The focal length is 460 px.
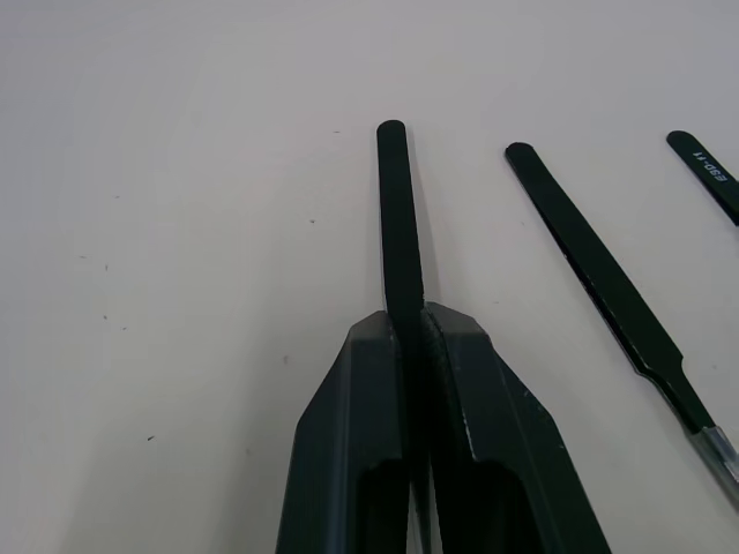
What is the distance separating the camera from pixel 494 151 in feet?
0.430

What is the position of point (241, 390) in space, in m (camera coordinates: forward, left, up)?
(0.093, 0.026, -0.024)

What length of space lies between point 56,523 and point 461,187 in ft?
0.375

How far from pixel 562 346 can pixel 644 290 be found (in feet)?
0.084

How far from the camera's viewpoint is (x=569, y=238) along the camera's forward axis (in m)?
0.113

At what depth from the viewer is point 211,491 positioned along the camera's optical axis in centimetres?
8.2

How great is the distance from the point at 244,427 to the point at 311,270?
0.127ft

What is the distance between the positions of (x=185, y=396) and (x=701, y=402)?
0.103 metres

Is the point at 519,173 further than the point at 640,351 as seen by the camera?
Yes

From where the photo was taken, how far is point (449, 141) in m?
0.134

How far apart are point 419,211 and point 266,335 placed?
0.165ft

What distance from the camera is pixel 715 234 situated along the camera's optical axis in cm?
11.2

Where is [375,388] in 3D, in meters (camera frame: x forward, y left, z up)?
(0.067, -0.001, -0.017)

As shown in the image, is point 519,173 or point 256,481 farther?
point 519,173

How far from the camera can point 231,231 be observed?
0.384ft

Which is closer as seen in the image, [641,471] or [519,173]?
[641,471]

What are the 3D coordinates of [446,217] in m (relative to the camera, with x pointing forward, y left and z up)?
(0.118, -0.020, 0.015)

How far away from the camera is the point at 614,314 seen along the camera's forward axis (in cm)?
10.0

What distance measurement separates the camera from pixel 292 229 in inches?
4.59

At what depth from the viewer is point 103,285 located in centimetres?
10.9
